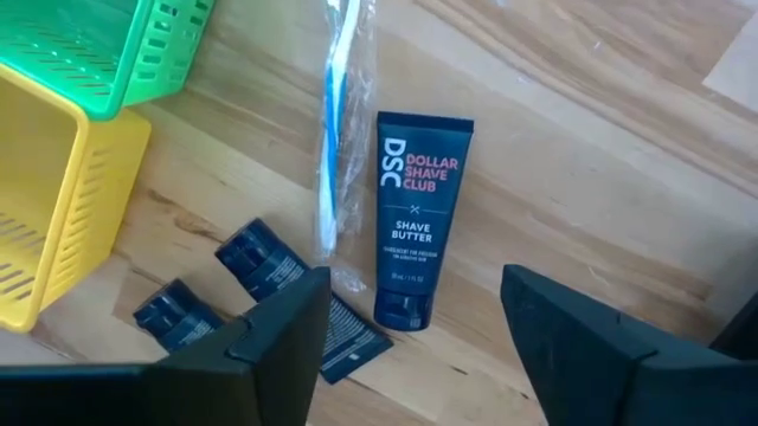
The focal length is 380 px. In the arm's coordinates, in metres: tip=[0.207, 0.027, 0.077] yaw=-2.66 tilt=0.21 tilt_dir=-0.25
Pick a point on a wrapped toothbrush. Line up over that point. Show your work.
Wrapped toothbrush: at (338, 130)
Where the gripper would land: (434, 218)
Gap right in the image ≈ -0.050 m
Gap up in the image ≈ 0.040 m
Image right, in the arm's axes = (cos(yaw), sin(yaw)) = (cos(-2.66), sin(-2.66)) = (-0.886, -0.463)
Image up, in the arm's axes = (-sin(yaw), cos(yaw)) = (0.463, -0.886)
Move = gap right * image right + gap up * image up = -0.050 * (-0.886, -0.463) + 0.040 * (0.463, -0.886) = (0.063, -0.012) m
Target = tip + move = (0.207, 0.027) + (0.063, -0.012) = (0.270, 0.015) m
Length of the move = sqrt(0.063^2 + (-0.012)^2) = 0.064 m
Lined up before moving (within 0.02 m)? 0.064 >= 0.02, so no
